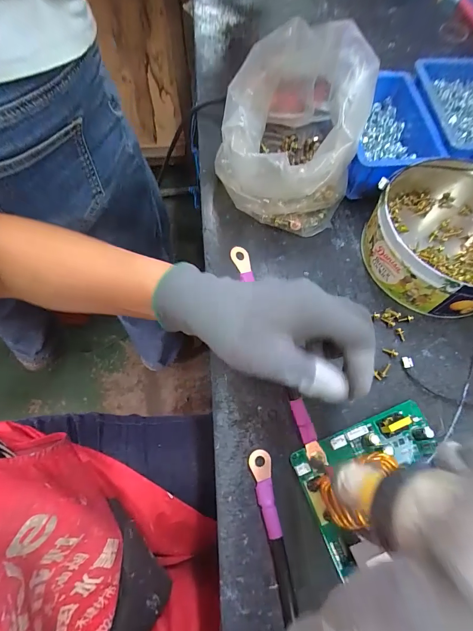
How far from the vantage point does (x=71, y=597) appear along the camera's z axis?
0.291 metres

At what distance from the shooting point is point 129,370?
108.9cm

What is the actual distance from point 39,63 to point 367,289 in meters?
0.346

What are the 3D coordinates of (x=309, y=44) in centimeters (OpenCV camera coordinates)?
(6.8, -25.2, 31.6)

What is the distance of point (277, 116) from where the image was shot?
1.217ft

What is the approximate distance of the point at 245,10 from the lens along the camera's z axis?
1.701 ft

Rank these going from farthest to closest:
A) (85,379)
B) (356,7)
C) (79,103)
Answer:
(85,379) > (356,7) > (79,103)

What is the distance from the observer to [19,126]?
0.288 metres

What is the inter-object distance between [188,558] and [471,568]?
1.502 feet

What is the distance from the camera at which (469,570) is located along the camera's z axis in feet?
0.275

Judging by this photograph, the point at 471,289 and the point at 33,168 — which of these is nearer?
the point at 471,289

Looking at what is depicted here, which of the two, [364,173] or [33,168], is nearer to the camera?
[33,168]

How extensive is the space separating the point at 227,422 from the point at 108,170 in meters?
0.321

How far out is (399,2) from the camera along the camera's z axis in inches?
21.83

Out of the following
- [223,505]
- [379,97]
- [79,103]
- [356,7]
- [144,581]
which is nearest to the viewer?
[223,505]

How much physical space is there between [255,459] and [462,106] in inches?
18.58

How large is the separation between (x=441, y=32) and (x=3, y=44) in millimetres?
635

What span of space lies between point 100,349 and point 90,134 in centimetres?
84.9

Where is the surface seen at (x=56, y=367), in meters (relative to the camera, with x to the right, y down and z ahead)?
(-0.550, 0.160, 1.041)

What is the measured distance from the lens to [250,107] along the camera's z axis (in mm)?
332

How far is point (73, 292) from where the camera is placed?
0.276m

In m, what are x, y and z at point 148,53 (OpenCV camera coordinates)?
(-0.262, -0.776, 1.007)

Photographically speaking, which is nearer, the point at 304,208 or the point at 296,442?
the point at 296,442
